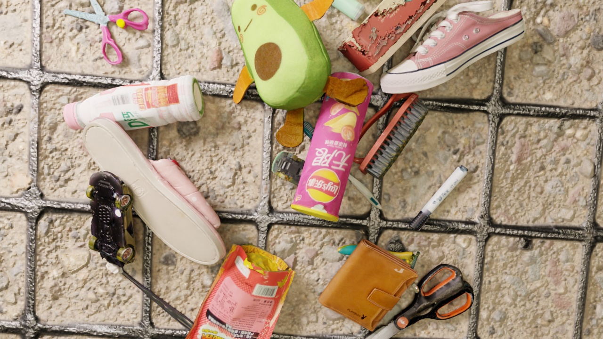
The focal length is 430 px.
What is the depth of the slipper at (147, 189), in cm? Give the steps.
Edges: (98, 118), (217, 262)
Actual size across the line of sight ≈ 27.9 cm
Apparent size = √((217 - 98)² + (262 - 118)²) = 187 px
Distance from the camera = focal length × actual size / apparent size = 430 × 27.9 / 187 = 64.2 cm
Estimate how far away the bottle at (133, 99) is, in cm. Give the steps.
Edges: (63, 117), (202, 96)
Actual size across the line of sight ≈ 21.0 cm
Apparent size = √((202 - 63)² + (117 - 96)²) = 141 px
Distance from the camera = focal length × actual size / apparent size = 430 × 21.0 / 141 = 64.0 cm
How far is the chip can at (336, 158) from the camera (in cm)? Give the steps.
Edges: (366, 79), (329, 220)
Actual size across the line of sight ≈ 21.5 cm
Apparent size = √((366 - 329)² + (220 - 79)²) = 146 px
Distance from the camera = focal length × actual size / apparent size = 430 × 21.5 / 146 = 63.3 cm
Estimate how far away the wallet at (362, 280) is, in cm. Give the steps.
Edges: (390, 251), (343, 316)
Actual size across the line of sight ≈ 12.7 cm
Apparent size = √((390 - 343)² + (316 - 251)²) = 80 px
Distance from the camera = focal length × actual size / apparent size = 430 × 12.7 / 80 = 68.3 cm
